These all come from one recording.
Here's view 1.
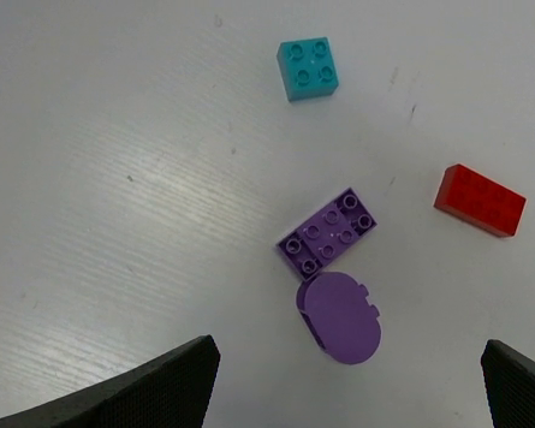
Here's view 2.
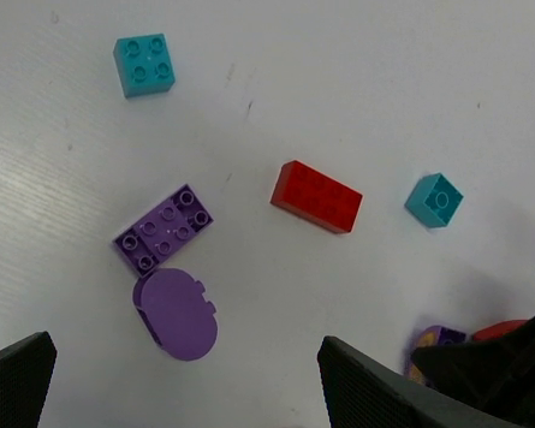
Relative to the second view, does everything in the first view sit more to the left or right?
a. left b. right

b.

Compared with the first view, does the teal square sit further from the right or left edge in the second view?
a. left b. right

b.

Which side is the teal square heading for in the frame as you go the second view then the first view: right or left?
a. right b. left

a.

